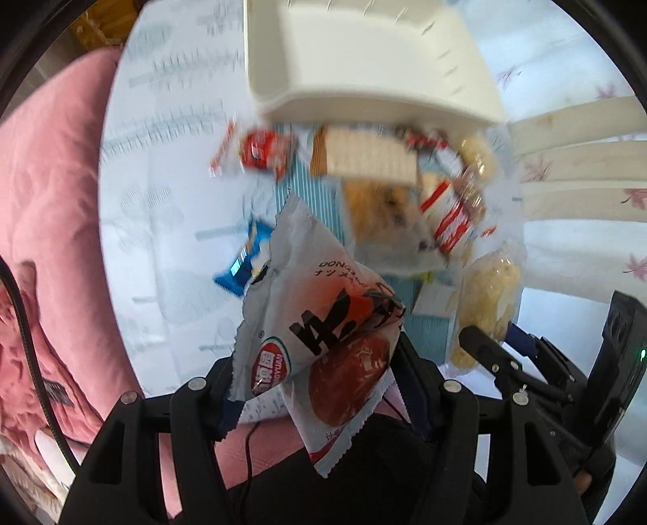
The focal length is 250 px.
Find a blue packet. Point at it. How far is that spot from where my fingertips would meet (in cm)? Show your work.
Where the fingertips would meet: at (322, 338), depth ≈ 13.1 cm
Blue packet: at (234, 279), depth ≈ 23.4 cm
Forward = object depth − fingertip depth = 23.4 − 13.1 = 10.3 cm
Right of the fingertips ≈ -8.6 cm
Down from the fingertips ≈ -2.9 cm
Straight-line distance = √(forward² + right² + down²) = √(10.3² + (-8.6)² + (-2.9)²) = 13.7 cm
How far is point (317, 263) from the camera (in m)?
0.090
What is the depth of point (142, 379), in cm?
22.4
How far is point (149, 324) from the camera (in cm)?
22.3
